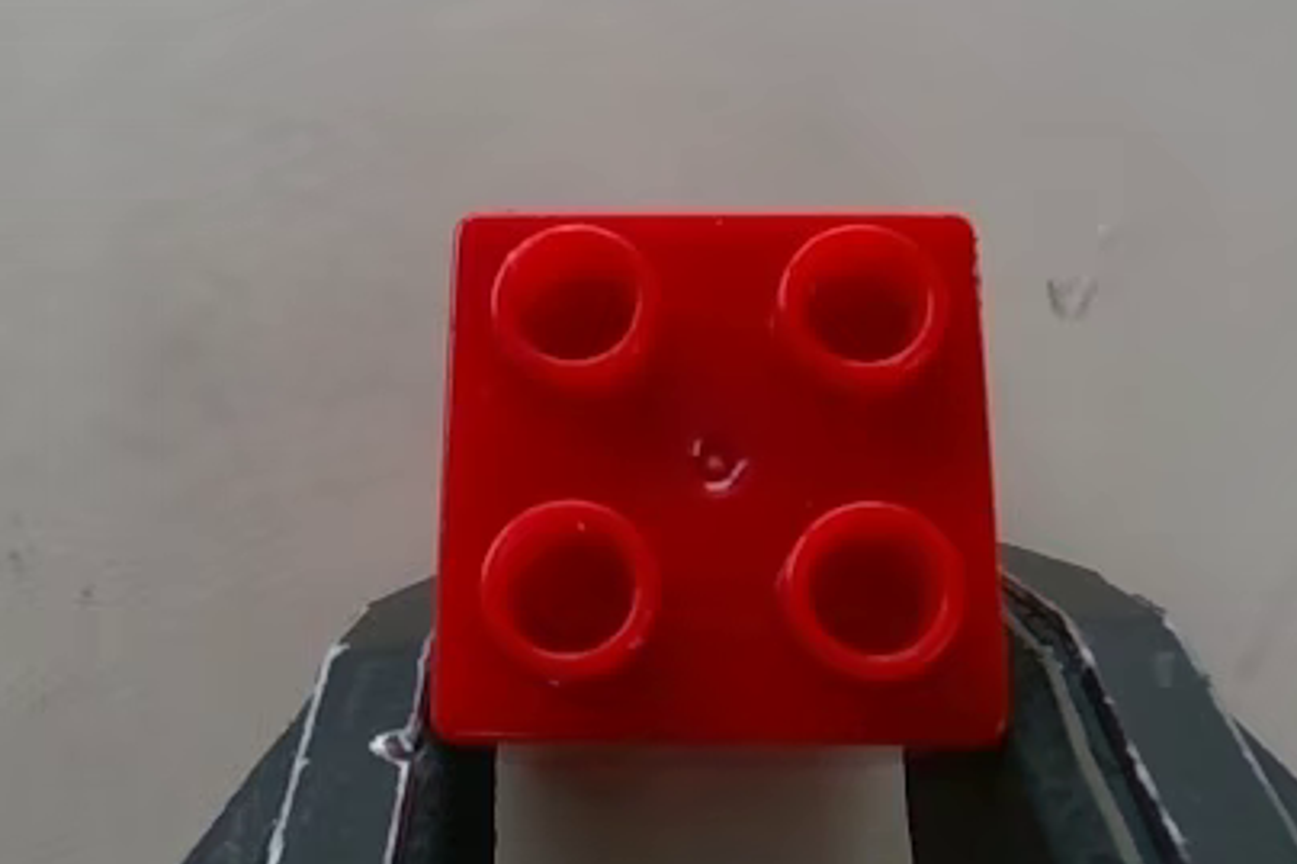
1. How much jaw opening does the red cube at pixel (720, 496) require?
3.3 centimeters
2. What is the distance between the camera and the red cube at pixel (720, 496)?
7.4 centimeters
